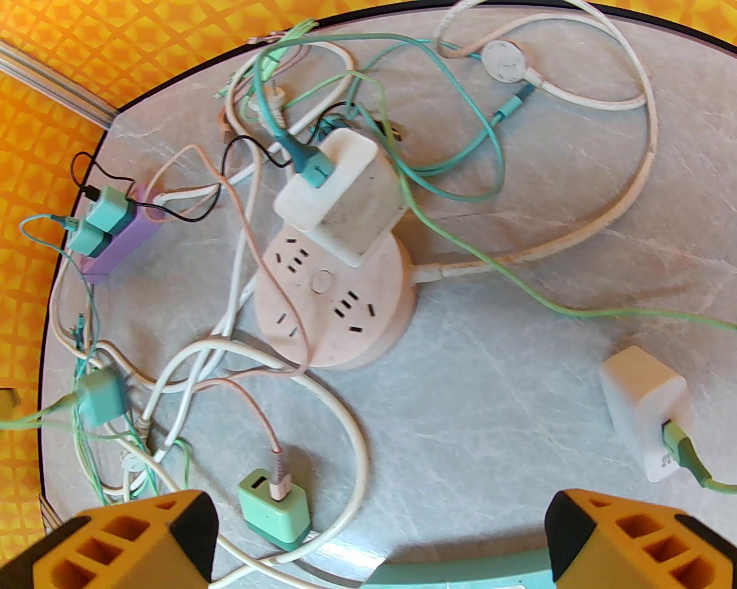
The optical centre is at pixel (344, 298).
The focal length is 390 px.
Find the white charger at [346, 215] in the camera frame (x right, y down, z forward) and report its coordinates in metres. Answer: -0.012, -0.047, 0.178
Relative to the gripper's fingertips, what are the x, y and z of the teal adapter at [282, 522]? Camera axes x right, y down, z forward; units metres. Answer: -0.055, 0.073, 0.110
